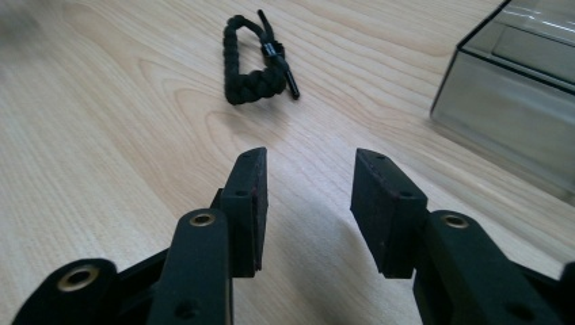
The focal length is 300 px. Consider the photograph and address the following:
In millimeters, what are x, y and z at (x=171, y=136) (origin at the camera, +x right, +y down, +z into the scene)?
(-59, -14, 152)

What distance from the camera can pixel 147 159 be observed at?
14.5cm

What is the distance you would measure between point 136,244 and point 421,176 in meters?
0.12

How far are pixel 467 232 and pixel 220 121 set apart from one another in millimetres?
124

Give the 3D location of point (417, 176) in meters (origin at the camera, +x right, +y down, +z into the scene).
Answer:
(0.056, 0.006, 0.127)

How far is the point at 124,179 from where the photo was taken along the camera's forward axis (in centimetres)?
13.9

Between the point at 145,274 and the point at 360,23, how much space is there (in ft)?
0.64

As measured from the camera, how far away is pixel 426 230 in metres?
0.07

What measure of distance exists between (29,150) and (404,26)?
0.23m

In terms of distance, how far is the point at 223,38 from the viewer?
7.85 inches

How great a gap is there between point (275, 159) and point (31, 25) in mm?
241

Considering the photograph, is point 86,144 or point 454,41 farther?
point 454,41

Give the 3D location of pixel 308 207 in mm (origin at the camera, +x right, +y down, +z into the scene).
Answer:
(9, 19, 123)

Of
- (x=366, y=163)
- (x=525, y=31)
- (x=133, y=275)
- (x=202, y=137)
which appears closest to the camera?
(x=133, y=275)

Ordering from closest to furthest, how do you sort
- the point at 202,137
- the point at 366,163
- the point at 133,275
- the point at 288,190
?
the point at 133,275, the point at 366,163, the point at 288,190, the point at 202,137

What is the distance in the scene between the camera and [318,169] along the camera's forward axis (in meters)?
0.13

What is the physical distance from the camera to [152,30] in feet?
0.70

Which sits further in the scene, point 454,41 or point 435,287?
point 454,41

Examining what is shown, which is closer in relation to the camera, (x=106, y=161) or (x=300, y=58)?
(x=106, y=161)

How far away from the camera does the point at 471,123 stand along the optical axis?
0.422 feet

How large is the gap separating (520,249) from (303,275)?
0.08m

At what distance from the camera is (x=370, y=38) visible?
0.612ft

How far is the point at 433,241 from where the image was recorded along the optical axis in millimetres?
64
